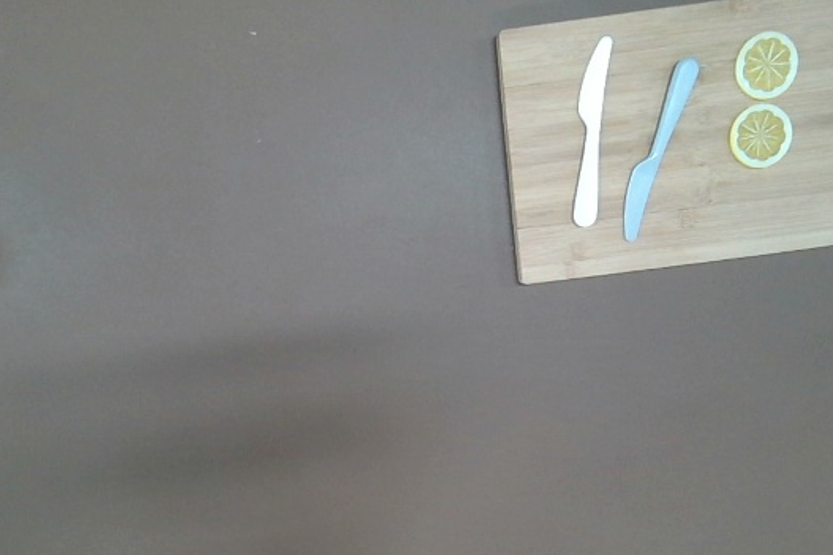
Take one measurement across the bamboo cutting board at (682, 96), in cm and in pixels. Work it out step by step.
Actual span ≈ 24.0 cm
Endpoints: (671, 7), (703, 261)
Span in pixels = √((703 - 671)² + (261 - 7)²) = 256 px
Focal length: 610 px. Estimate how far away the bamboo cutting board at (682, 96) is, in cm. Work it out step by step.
Distance from the camera = focal length × actual span / span in pixels = 610 × 24.0 / 256 = 57.2 cm
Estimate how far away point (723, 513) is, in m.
0.663
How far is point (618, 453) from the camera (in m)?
0.650
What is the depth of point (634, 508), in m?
0.662
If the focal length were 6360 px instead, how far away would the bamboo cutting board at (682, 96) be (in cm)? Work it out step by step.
Distance from the camera = focal length × actual span / span in pixels = 6360 × 24.0 / 256 = 596.2 cm
